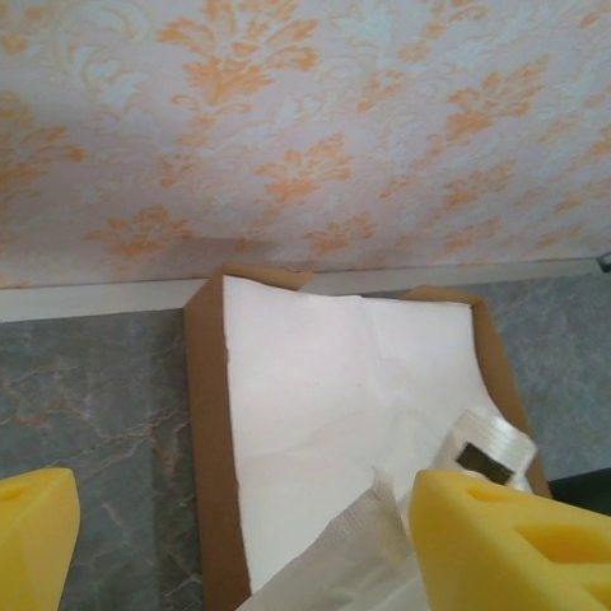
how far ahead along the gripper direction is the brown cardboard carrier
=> roughly 3.2 inches
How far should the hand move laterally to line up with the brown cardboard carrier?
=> left: 0.3 inches
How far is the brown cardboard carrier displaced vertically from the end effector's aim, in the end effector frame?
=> down: 5.3 inches
